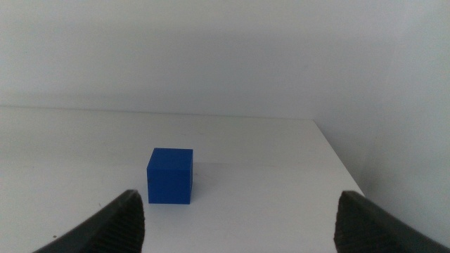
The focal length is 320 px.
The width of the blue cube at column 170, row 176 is 5.3 centimeters.
